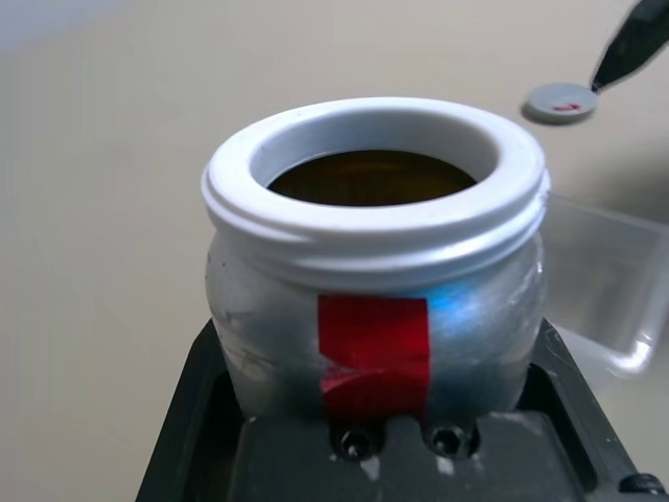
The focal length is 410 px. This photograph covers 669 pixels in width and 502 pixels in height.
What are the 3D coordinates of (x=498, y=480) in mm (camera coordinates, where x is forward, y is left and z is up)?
(54, -22, -30)

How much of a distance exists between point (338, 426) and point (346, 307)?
20mm

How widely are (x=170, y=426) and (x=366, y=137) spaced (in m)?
0.07

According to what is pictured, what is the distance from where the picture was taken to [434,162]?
0.08 metres

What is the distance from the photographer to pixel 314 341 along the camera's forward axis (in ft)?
0.20

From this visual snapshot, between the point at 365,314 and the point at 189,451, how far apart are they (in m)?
0.04

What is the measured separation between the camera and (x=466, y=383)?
64mm

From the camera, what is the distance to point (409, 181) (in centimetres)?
8.5

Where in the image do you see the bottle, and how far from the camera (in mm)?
(376, 263), 56 mm

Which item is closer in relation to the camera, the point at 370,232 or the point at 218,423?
the point at 370,232

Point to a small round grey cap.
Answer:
(561,101)

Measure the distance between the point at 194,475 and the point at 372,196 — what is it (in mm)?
62

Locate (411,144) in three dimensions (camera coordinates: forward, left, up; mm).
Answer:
(81, -15, 21)

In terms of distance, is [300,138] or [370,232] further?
[300,138]

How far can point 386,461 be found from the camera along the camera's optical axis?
2.25 inches

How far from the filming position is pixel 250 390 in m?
0.07

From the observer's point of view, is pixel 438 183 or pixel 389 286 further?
pixel 438 183

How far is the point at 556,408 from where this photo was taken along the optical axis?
0.241ft

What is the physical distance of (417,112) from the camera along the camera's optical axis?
7.7 cm
